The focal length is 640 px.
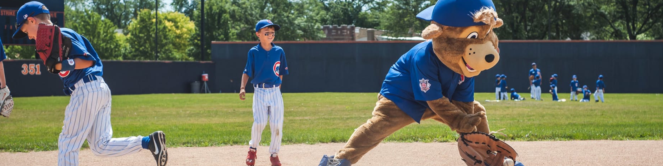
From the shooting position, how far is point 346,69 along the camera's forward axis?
34.2 metres

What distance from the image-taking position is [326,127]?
12.3 metres

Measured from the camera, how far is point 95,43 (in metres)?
63.7

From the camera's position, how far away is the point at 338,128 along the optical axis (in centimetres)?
1193

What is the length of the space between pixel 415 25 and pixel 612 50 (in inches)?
876

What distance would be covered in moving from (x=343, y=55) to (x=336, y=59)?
1.41 ft

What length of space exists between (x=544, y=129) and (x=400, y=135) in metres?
2.72

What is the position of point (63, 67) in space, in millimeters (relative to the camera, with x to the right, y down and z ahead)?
(-1982, -118, 4826)

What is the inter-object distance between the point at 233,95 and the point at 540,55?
1555cm

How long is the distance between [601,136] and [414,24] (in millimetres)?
43984

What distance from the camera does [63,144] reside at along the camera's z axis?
16.4 ft

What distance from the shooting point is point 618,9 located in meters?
46.0

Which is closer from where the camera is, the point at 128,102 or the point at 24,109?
the point at 24,109

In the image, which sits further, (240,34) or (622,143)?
(240,34)

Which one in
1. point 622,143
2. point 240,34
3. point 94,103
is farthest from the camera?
point 240,34

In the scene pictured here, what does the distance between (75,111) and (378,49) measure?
2930cm

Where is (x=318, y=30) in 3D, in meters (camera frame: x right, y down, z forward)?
(-1.21, -5.00, 61.97)

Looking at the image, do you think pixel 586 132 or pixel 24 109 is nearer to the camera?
pixel 586 132

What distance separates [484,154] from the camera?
17.9ft

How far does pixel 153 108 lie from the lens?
19.3 m

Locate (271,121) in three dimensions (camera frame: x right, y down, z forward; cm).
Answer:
(-67, 43, 725)

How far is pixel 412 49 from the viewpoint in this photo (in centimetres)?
540

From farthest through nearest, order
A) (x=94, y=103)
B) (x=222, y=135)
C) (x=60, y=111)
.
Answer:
(x=60, y=111) → (x=222, y=135) → (x=94, y=103)
